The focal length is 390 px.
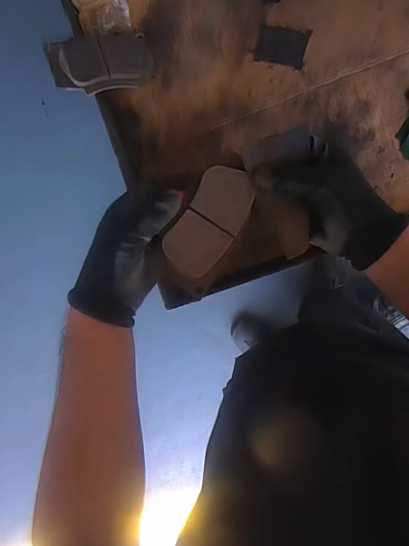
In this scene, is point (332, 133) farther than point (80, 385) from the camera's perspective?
Yes

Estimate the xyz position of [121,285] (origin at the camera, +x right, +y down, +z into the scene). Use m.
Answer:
(-0.073, 0.011, 0.340)

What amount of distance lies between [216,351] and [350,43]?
3.601ft

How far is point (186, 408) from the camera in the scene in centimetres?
142.9

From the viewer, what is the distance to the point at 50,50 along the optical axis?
0.489 meters

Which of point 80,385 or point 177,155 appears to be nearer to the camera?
point 80,385

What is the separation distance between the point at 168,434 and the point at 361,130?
1248 mm

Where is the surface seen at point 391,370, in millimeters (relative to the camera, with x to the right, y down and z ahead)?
(221, 115, 458)

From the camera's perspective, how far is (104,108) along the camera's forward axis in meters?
0.522

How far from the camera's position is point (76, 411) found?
1.164 ft

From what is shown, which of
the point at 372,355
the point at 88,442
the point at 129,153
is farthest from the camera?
the point at 129,153

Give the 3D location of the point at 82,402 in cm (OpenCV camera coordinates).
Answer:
(-11.3, 12.0, 35.8)

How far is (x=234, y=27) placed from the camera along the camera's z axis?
51.1cm

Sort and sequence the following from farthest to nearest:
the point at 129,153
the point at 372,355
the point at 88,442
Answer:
the point at 129,153 > the point at 372,355 > the point at 88,442

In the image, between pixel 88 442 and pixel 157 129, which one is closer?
pixel 88 442

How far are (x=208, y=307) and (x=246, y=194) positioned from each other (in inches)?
42.26

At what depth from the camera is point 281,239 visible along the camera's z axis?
1.146 ft

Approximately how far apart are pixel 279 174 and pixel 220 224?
7.0cm

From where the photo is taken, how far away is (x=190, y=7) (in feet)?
1.710

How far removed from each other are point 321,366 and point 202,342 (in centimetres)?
93.0

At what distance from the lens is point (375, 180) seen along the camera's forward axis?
19.74 inches

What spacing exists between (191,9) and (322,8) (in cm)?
17.1

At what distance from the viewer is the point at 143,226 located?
1.048ft
